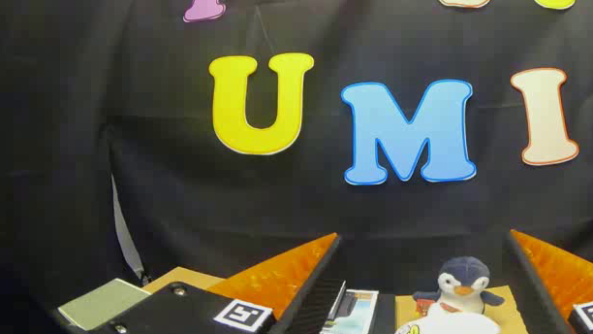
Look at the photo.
I want the one farther from the camera, the thin book at (351, 324) or the dark blue penguin plush at (462, 283). -> thin book
Checking: how far is the point at (382, 157) from my camera right now (centimetres)? Number only. -> 81.1
Compute the depth difference, the point at (262, 101) minus the point at (451, 112). Report lengths in centimetres. Number only. -> 19.5
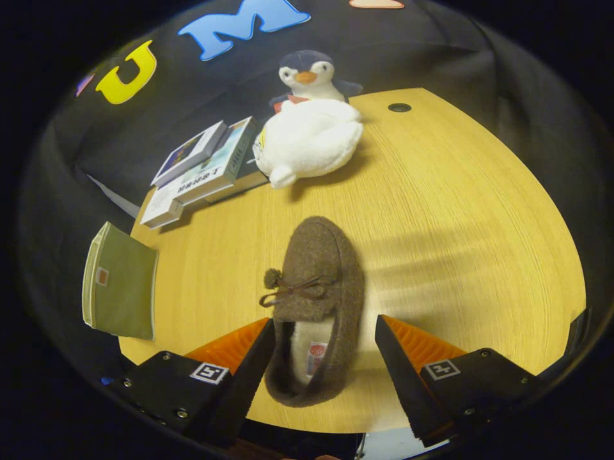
I want the one farther from the camera, the wooden tabletop at (472, 211) or the point at (172, 262). -> point at (172, 262)
Checking: how far is the white plush animal at (309, 144) from my camera right now (centimetres)? Number only. -> 26.3
Compute the depth difference, the point at (161, 335) minus the brown slipper-style shoe at (315, 300). Report lengths in centimetres. Number only. -> 13.3
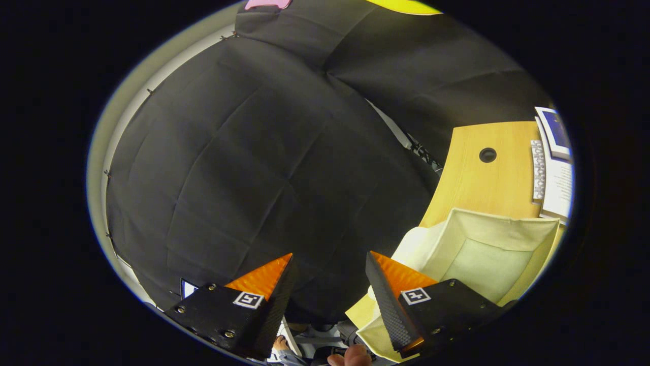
Checking: how far is the point at (460, 219) from my camera right now (centimetres)? Number only. -> 18.7
Compute the depth difference, the black cloth wall at (264, 167) minus the point at (459, 130). Report lengths in centimetres. Number only. -> 20.6
